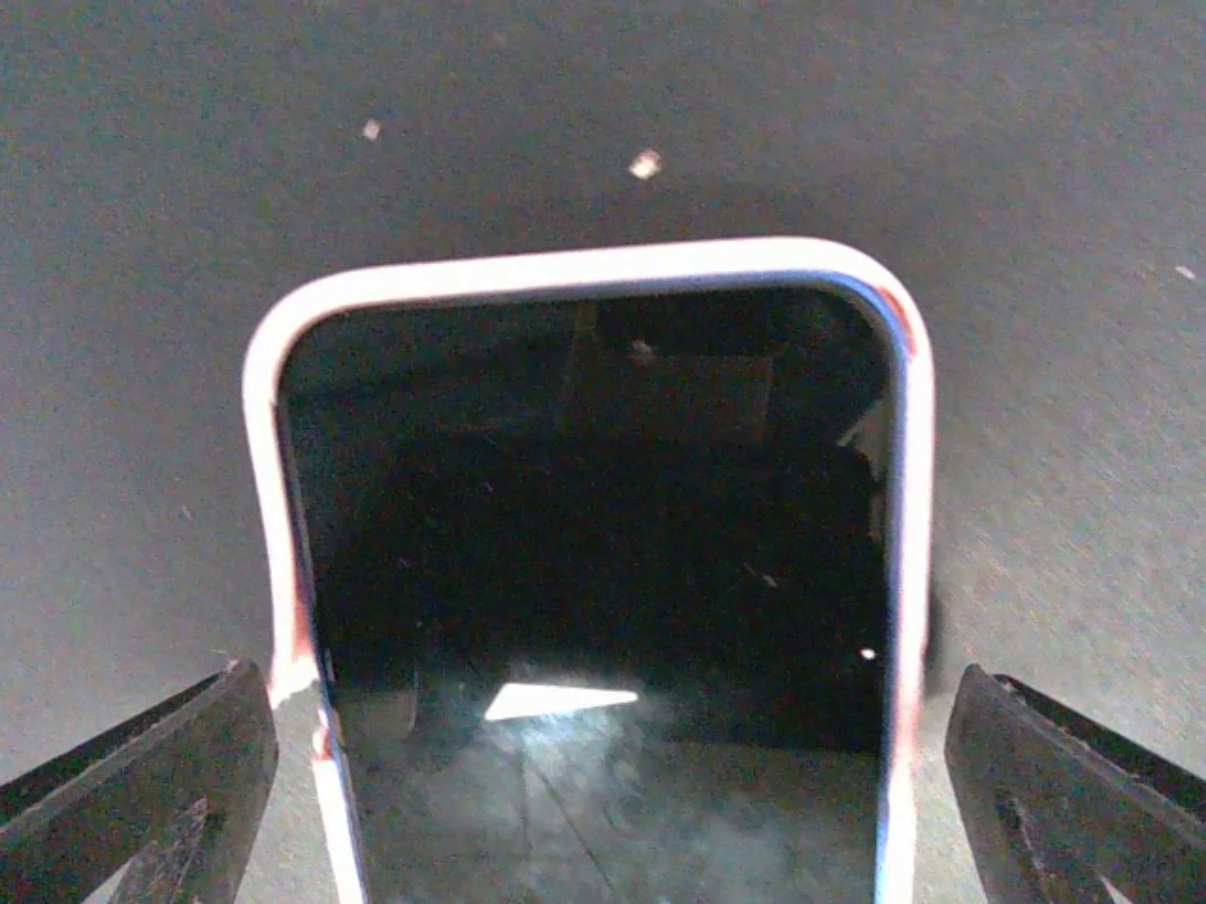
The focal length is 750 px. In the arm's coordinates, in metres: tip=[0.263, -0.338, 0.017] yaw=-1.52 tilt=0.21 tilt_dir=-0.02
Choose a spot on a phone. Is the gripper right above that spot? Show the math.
Phone: at (596, 500)
Spot straight below the gripper: (609, 690)
Error right in the image ≈ -0.003 m
Error up in the image ≈ 0.027 m
Image right, in the arm's axes = (cos(yaw), sin(yaw)) = (cos(-1.52), sin(-1.52)) = (0.051, -0.999)
Image up, in the arm's axes = (-sin(yaw), cos(yaw)) = (0.999, 0.051)
Move = error right * image right + error up * image up = -0.003 * (0.051, -0.999) + 0.027 * (0.999, 0.051) = (0.027, 0.004) m
Target = tip + move = (0.263, -0.338) + (0.027, 0.004) = (0.290, -0.334) m
Length of the move = sqrt(0.027^2 + 0.004^2) = 0.027 m
Lined up (within 0.02 m)? 0.027 >= 0.02, so no
